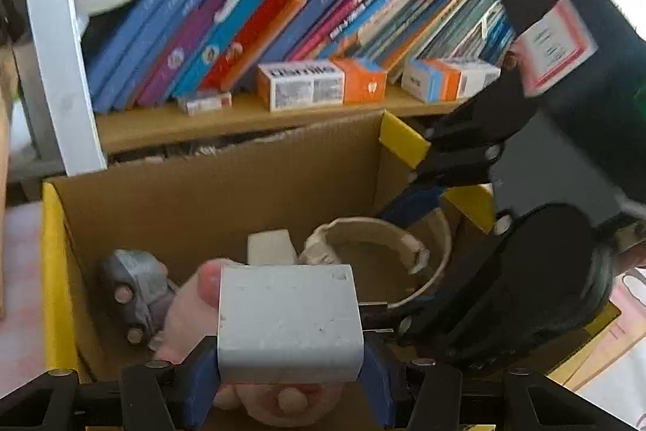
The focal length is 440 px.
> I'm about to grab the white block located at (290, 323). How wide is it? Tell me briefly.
4.7 centimeters, roughly.
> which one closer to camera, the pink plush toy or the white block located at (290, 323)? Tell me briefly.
The white block is closer.
